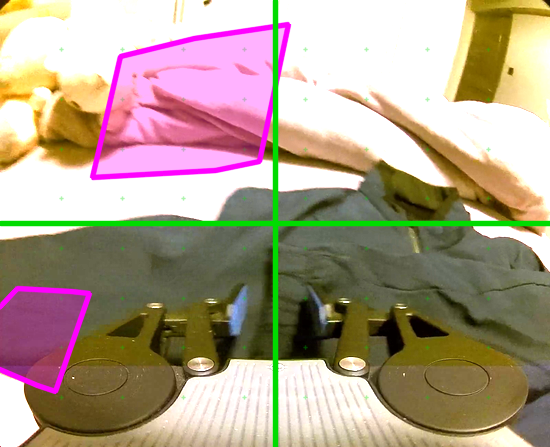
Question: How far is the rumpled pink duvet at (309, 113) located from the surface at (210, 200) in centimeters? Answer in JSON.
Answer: {"result_cm": 21.4}

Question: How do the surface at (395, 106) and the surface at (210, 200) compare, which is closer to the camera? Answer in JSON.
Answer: {"result": "surface at (210, 200)"}

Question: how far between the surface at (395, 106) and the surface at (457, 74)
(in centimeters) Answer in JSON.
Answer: {"result_cm": 334.8}

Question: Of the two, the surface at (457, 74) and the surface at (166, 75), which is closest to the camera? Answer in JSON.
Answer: {"result": "surface at (166, 75)"}

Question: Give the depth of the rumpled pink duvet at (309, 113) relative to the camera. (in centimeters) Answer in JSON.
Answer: {"result_cm": 38.7}

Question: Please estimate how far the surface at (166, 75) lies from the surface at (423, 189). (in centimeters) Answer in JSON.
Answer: {"result_cm": 50.7}

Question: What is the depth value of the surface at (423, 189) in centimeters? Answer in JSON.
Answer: {"result_cm": 35.5}

